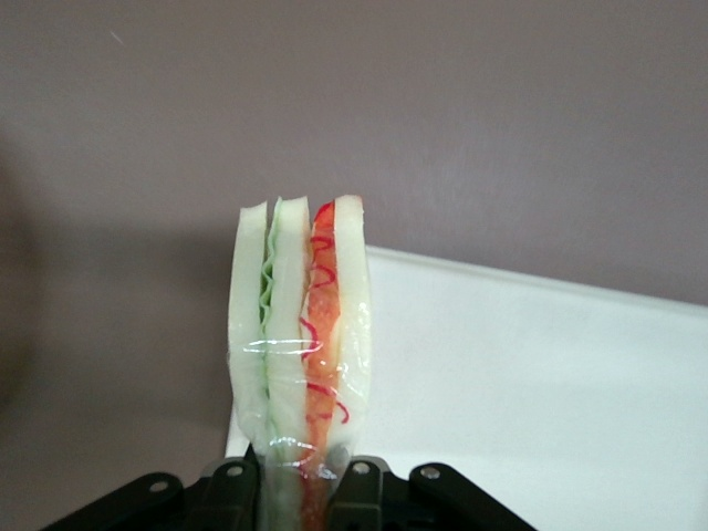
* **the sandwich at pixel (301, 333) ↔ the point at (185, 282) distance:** 19.8 centimeters
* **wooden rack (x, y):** Not in frame
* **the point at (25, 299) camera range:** 28.8 centimeters
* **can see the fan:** No
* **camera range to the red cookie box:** Can't see any red cookie box
